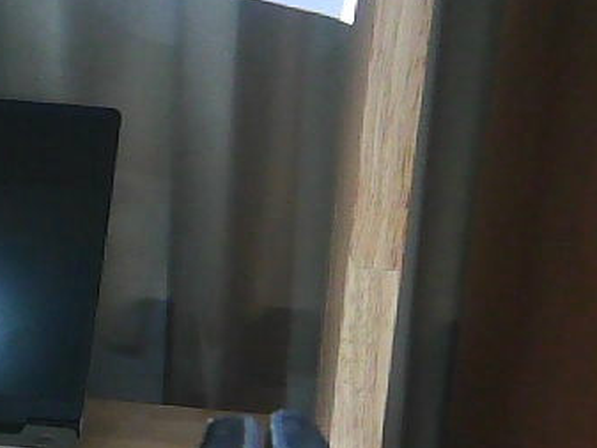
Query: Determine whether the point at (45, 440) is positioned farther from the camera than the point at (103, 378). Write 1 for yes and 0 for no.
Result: 0
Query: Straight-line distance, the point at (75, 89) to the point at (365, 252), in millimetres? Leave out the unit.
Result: 409
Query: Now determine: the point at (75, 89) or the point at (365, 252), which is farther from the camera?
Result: point at (75, 89)
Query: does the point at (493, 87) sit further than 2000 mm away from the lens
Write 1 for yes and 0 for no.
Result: 0
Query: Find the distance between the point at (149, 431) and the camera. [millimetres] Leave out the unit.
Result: 591
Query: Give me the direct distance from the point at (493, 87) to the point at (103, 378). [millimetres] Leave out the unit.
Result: 370
